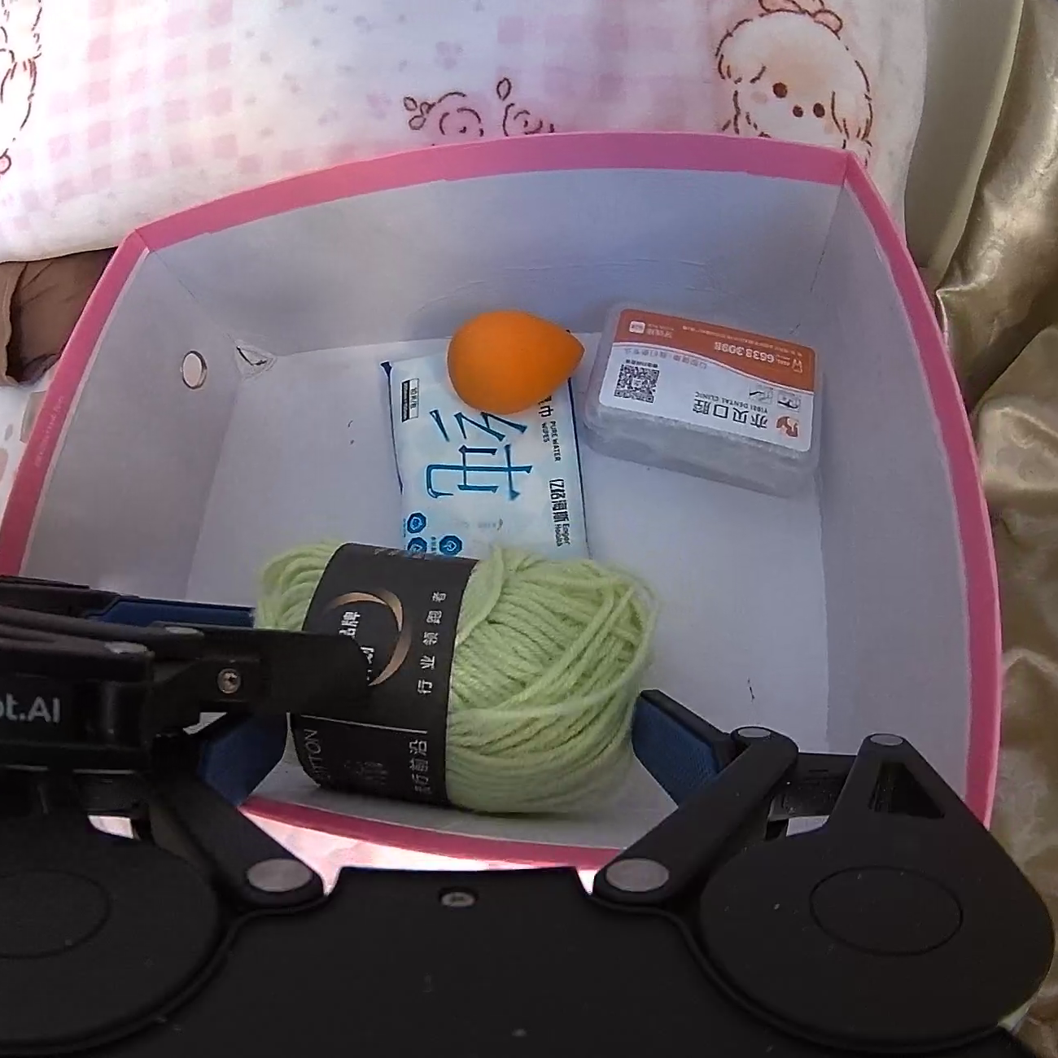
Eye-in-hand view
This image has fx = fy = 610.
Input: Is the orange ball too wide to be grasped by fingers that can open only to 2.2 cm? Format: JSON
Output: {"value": true}
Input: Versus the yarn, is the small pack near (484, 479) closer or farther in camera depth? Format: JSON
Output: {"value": "farther"}
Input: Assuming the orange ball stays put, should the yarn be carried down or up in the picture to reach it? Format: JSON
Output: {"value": "up"}
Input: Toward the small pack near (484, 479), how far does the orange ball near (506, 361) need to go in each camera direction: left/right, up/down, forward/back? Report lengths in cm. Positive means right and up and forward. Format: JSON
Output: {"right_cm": -0.8, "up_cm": -4.2, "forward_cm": 1.3}
